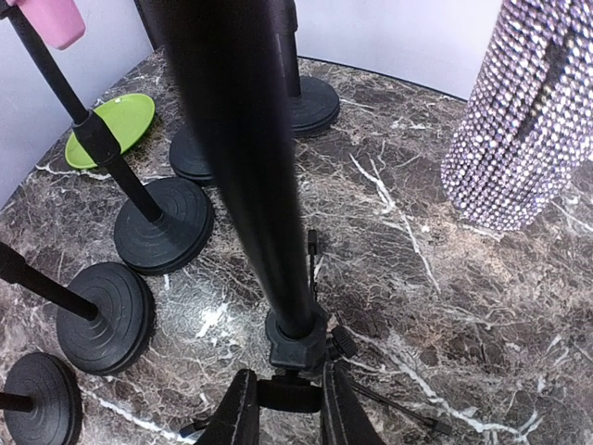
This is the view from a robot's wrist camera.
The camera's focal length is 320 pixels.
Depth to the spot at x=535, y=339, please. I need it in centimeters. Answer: From the lens, the spot at x=535, y=339 is about 20.8 centimeters away.
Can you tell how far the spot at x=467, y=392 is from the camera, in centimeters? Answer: The depth of the spot at x=467, y=392 is 19.8 centimeters.
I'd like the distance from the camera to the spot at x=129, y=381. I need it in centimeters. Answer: The spot at x=129, y=381 has a depth from the camera of 22.9 centimeters.
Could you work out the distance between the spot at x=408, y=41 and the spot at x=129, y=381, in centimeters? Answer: The distance from the spot at x=408, y=41 to the spot at x=129, y=381 is 51.3 centimeters.
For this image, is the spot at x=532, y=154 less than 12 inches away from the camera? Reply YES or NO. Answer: YES.
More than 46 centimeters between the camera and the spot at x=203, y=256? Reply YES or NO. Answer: NO.
